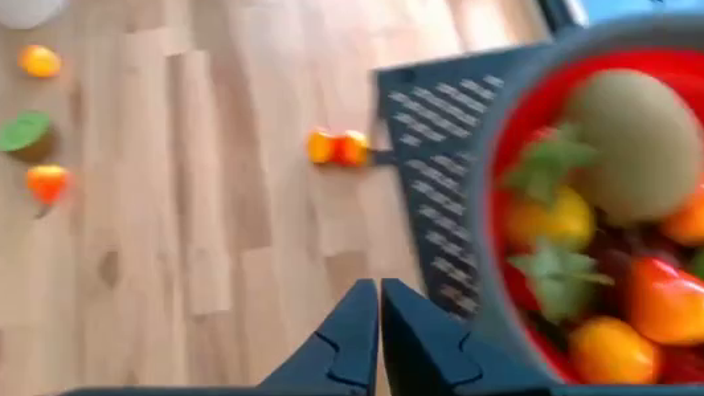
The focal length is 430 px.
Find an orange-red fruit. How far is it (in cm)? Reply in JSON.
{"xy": [680, 311], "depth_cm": 17.2}
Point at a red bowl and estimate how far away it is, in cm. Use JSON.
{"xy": [692, 49], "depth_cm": 20.3}
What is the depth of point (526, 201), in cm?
19.4
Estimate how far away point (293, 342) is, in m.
0.366
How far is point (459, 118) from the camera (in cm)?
27.3
